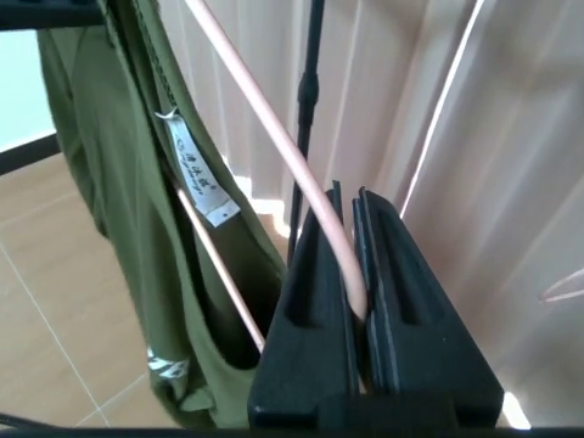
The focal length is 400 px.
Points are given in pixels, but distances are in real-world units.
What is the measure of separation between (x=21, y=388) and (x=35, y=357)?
0.091 m

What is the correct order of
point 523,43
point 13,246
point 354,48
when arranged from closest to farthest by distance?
point 523,43 → point 354,48 → point 13,246

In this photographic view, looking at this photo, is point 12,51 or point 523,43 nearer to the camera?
point 523,43

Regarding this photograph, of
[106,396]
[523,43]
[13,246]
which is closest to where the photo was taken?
[523,43]

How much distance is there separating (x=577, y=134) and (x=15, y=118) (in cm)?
195.0

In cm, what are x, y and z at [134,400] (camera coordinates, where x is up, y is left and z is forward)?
(-50.6, 43.6, 113.3)

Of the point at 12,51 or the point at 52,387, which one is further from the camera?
the point at 12,51

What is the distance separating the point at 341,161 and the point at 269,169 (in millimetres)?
334

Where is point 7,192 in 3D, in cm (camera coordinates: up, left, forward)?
(10.3, 111.9, 164.4)

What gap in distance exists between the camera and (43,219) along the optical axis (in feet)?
5.103

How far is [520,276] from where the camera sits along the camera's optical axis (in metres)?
0.848

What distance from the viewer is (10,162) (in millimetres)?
1719

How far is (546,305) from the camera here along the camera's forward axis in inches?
33.45

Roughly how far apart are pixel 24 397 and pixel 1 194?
868 millimetres

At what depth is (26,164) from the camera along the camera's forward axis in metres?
1.744

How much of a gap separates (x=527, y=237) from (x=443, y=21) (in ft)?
1.492

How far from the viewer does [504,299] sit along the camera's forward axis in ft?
3.021

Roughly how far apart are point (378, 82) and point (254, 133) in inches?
21.05

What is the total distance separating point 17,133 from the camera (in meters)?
1.739

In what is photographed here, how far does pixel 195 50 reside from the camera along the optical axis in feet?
4.086

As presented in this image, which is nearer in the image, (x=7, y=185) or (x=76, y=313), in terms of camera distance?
(x=76, y=313)

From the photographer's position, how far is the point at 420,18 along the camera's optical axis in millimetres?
668

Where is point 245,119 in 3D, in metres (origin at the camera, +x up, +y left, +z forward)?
(0.315, 0.146, 1.279)
